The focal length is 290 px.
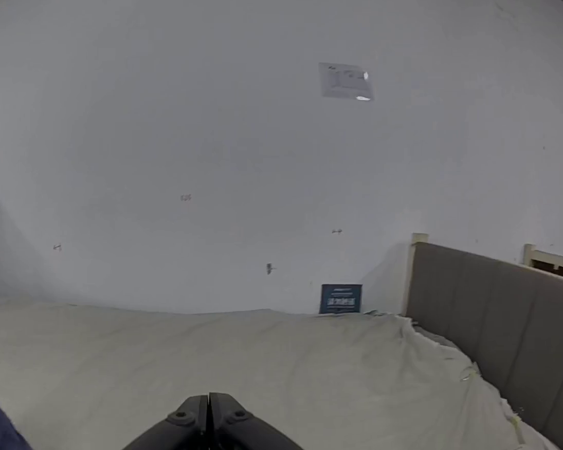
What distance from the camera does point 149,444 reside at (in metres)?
0.057

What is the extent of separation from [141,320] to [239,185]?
645mm

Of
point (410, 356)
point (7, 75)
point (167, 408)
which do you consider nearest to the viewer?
point (167, 408)

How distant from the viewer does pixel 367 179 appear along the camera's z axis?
1194 millimetres

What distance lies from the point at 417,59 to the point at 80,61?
1582 millimetres

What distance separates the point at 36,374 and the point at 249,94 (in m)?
1.217

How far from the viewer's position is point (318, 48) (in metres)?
1.159

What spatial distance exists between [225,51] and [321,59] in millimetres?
404

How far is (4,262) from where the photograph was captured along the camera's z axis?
1.042 metres

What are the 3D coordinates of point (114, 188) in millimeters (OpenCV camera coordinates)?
(-695, -177, 1098)

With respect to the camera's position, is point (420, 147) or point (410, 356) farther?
point (420, 147)

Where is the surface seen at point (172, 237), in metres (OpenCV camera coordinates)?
(-0.439, 0.045, 1.128)

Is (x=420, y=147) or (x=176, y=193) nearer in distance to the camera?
(x=176, y=193)

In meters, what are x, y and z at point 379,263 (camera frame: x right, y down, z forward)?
(0.422, 0.150, 1.211)

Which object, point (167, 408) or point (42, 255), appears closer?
point (167, 408)

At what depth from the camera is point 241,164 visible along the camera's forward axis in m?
1.147

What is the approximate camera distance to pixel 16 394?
37.0 cm

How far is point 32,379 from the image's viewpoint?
0.440 m

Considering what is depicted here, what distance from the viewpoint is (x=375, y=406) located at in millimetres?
520

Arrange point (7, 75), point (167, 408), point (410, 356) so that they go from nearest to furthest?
point (167, 408)
point (410, 356)
point (7, 75)

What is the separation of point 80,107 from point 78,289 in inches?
34.16

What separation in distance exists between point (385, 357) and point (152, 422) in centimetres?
61.7

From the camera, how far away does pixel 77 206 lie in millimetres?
1083
